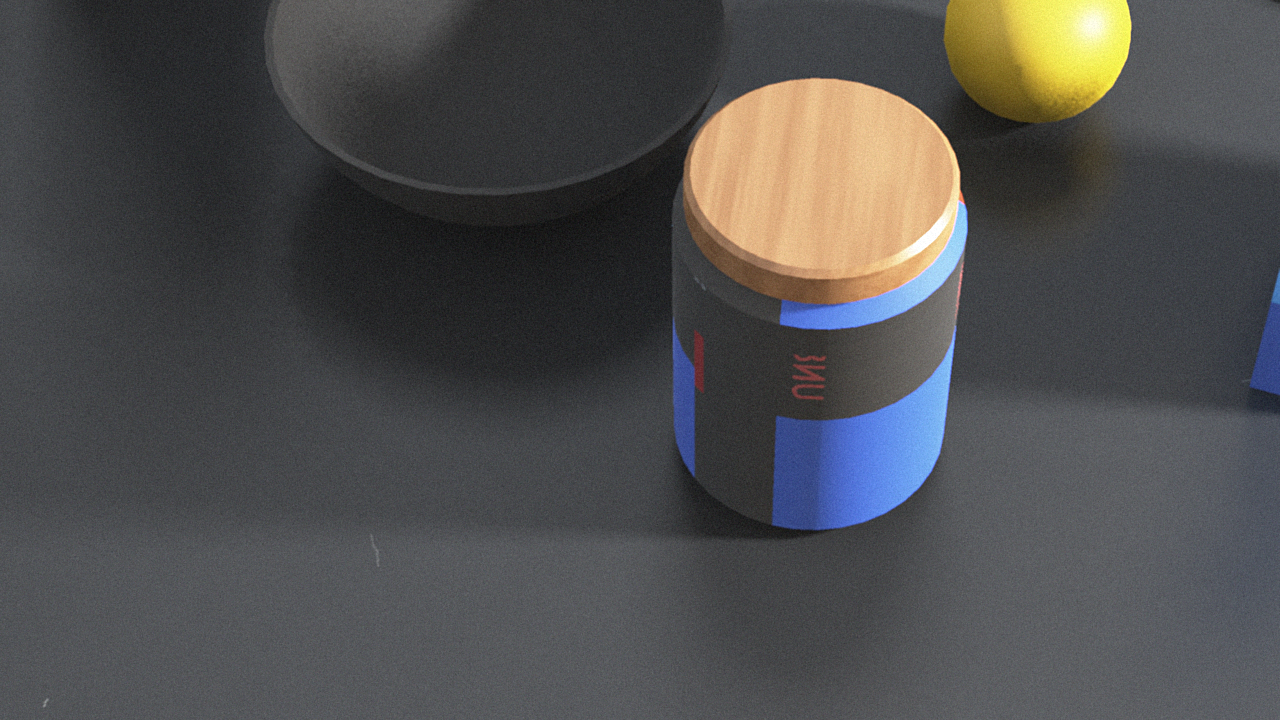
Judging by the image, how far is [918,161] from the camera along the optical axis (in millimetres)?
782

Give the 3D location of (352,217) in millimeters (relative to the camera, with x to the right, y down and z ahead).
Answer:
(-103, -51, 943)

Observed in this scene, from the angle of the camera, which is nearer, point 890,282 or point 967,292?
point 890,282

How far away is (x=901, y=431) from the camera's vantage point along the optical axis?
0.819 metres

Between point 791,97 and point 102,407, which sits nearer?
point 791,97

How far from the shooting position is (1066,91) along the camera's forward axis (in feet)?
3.057

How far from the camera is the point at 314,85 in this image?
94.5 cm

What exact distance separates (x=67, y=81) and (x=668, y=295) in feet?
0.821

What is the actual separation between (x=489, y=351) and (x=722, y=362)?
13.0cm

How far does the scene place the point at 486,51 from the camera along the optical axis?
989 millimetres

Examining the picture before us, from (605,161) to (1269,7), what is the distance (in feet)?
0.871

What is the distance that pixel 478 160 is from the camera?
3.131 ft

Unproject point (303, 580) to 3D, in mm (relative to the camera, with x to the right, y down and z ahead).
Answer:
(-108, 71, 843)

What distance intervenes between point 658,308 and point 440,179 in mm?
98

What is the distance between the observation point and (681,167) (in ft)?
3.136

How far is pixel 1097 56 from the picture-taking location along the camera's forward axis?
3.045 feet

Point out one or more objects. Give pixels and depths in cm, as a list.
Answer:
- jar (815, 301): 76.4 cm

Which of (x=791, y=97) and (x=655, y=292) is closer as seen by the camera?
(x=791, y=97)
